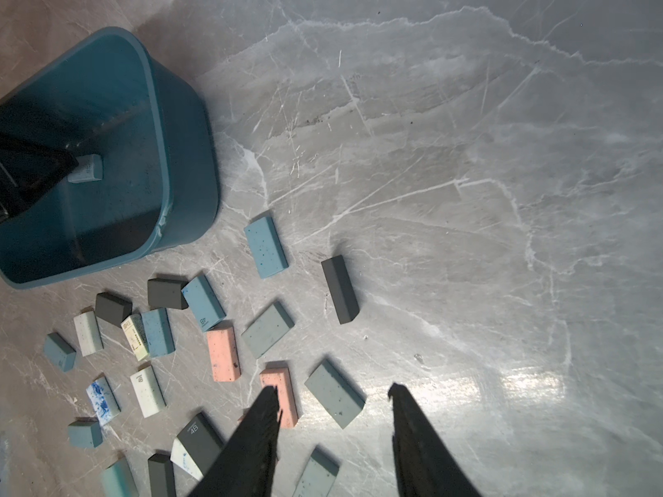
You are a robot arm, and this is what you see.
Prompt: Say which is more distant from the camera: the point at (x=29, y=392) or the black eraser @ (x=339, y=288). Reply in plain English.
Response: I think the point at (x=29, y=392).

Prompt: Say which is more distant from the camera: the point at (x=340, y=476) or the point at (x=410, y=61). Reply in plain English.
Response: I think the point at (x=340, y=476).

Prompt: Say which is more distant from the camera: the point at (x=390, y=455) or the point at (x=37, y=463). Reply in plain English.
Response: I think the point at (x=37, y=463).

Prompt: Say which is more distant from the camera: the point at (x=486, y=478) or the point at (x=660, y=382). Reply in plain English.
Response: I think the point at (x=486, y=478).

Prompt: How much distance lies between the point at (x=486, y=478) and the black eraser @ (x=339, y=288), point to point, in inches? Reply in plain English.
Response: The distance is about 6.3 inches.

